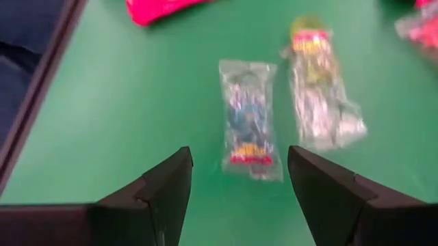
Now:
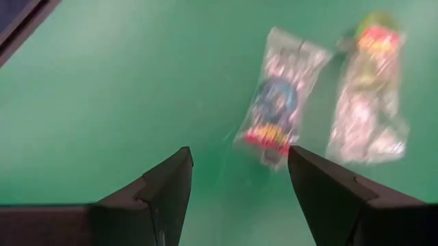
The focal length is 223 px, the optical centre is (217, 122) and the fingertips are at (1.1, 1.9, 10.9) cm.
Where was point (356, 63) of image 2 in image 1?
[298, 66]
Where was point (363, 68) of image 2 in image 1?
[306, 67]
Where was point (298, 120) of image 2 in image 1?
[269, 131]
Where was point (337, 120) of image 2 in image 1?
[300, 118]
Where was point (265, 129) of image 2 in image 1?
[243, 148]
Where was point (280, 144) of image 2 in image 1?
[261, 157]
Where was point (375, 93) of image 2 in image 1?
[323, 86]
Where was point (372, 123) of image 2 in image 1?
[331, 111]
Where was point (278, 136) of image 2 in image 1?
[256, 151]
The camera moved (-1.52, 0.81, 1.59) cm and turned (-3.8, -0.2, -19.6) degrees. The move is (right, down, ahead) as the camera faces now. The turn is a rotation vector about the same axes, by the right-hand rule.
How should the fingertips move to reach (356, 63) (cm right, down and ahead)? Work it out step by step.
In image 1: (298, 66)
Lens distortion: small
Without the rotation = (298, 66) rotated by (3.8, 0.2, 19.6) degrees = (317, 82)
Shift in x = 317 - 356 = -39 px
Pixels from centre = 317 - 217 = 100 px
Depth = (focal length × move right - pixels from centre × move ahead) / shift = (223 × (-1.52) - 100 × 1.59) / (-39) = (-338.96 - 159) / (-39) = -497.96 / (-39) = 12.8 cm
Right of the camera = (x - centre x) × depth / focal length = (356 - 217) × 12.8 / 223 = 8.0 cm
Down from the camera = (y - centre y) × depth / focal length = (63 - 122) × 12.8 / 223 = -3.4 cm
Offset = (right, down, depth) - fingertips = (8.0, -3.4, 12.8) - (1.1, 1.9, 10.9) = (6.9, -5.3, 1.9) cm
Between the fingers? no
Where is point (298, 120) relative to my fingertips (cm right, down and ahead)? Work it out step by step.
In image 1: (269, 131)
Lens distortion: small
Without the rotation = (269, 131) rotated by (3.8, 0.2, 19.6) degrees = (266, 134)
Shift in x = 266 - 298 = -32 px
Pixels from centre = 266 - 217 = 49 px
Depth = (focal length × move right - pixels from centre × move ahead) / shift = (223 × (-1.52) - 49 × 1.59) / (-32) = (-338.96 - 77.91) / (-32) = -416.87 / (-32) = 13.0 cm
Right of the camera = (x - centre x) × depth / focal length = (298 - 217) × 13.0 / 223 = 4.7 cm
Down from the camera = (y - centre y) × depth / focal length = (120 - 122) × 13.0 / 223 = -0.1 cm
Offset = (right, down, depth) - fingertips = (4.7, -0.1, 13.0) - (1.1, 1.9, 10.9) = (3.6, -2.0, 2.1) cm
Between the fingers? no
